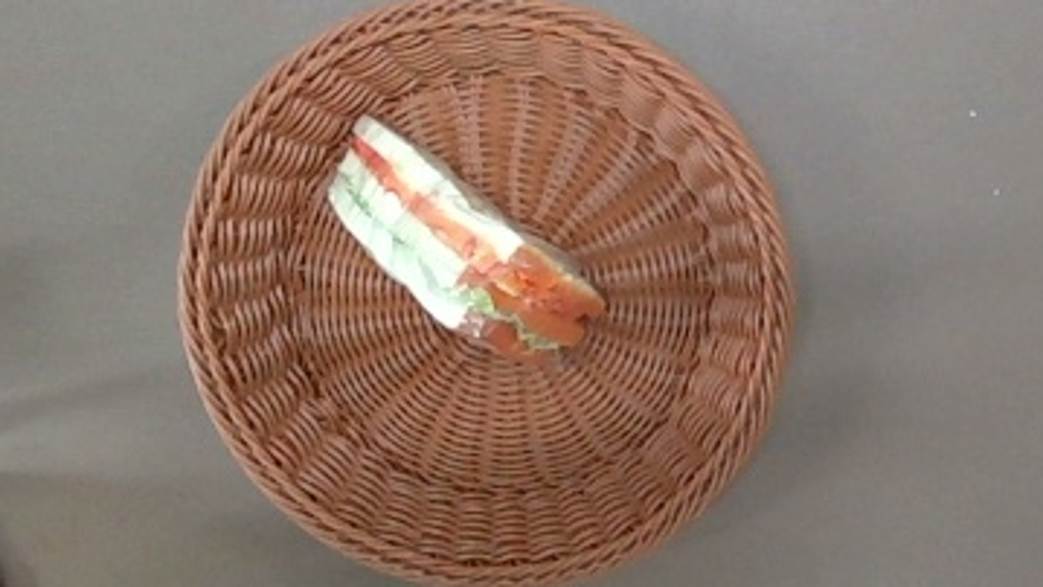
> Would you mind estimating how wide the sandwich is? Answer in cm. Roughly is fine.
approx. 5 cm
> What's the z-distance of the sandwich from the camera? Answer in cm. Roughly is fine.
approx. 47 cm
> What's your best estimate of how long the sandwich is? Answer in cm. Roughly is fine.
approx. 15 cm
